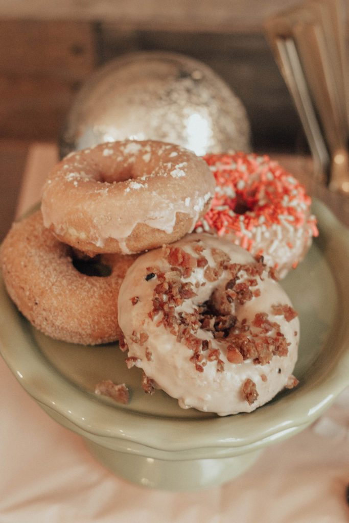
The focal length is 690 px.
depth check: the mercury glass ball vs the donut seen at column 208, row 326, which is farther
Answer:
the mercury glass ball
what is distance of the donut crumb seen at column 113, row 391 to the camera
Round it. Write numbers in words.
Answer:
twelve inches
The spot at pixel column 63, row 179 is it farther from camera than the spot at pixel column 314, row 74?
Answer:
no
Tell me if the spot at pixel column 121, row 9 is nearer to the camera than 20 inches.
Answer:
no
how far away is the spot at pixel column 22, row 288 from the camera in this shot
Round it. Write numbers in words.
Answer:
thirteen inches
